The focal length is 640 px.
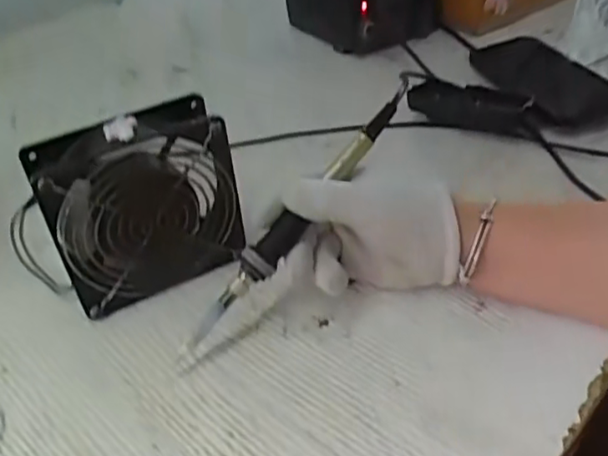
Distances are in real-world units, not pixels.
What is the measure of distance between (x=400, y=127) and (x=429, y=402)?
0.969 feet

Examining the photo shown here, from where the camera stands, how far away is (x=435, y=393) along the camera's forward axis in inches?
14.83

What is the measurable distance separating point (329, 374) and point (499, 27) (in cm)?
53.9

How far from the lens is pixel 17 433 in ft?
1.221

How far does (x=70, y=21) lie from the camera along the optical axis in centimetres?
60.6

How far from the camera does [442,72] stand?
0.757 meters

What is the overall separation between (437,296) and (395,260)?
0.140 ft

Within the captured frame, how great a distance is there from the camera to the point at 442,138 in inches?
22.69

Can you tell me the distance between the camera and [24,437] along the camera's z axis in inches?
14.60

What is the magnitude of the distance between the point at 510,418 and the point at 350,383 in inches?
3.71

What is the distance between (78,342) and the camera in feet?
1.365

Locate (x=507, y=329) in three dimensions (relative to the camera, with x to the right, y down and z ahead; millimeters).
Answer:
(131, 65, 409)

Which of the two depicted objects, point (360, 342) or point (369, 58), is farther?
point (369, 58)

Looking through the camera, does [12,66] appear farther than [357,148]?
Yes

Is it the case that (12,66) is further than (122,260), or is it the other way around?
(12,66)

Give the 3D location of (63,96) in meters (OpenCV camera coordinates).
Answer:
(-0.244, -0.134, 0.662)

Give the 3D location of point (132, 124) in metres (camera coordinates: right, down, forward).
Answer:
(-0.099, -0.059, 0.373)

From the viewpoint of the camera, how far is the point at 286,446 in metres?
0.358

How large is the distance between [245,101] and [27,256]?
1.600 feet

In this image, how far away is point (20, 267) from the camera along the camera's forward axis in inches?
18.44

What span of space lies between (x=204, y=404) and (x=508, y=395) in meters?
0.179

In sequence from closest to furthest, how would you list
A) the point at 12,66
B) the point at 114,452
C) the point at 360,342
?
the point at 114,452 → the point at 360,342 → the point at 12,66

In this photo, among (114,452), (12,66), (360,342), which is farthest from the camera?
(12,66)
